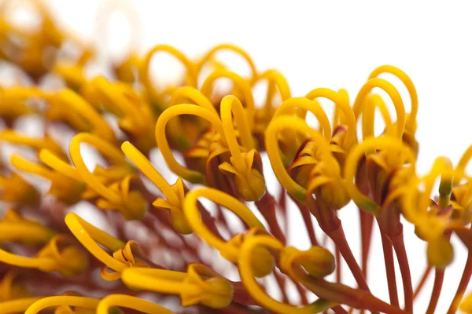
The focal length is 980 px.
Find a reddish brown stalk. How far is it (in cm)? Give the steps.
Pixel: (337, 237)
Edge pixels: (311, 196), (368, 290)
Apparent size = √((368 - 311)² + (290 - 196)²) = 110 px
Physical size ≈ 1.1 cm
Distance = focal length × physical size / apparent size = 980 × 1.1 / 110 = 9.8 cm
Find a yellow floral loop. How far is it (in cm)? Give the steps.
Pixel: (183, 284)
Edge pixels: (122, 275), (232, 292)
Apparent size = √((232 - 122)² + (292 - 275)²) = 111 px
Physical size ≈ 1.1 cm
Distance = focal length × physical size / apparent size = 980 × 1.1 / 111 = 9.7 cm
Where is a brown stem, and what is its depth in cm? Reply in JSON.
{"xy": [389, 269], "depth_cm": 10.0}
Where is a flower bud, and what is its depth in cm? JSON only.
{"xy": [309, 261], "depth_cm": 9.6}
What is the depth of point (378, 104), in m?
0.105
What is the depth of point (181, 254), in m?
0.119
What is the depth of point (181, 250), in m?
0.121
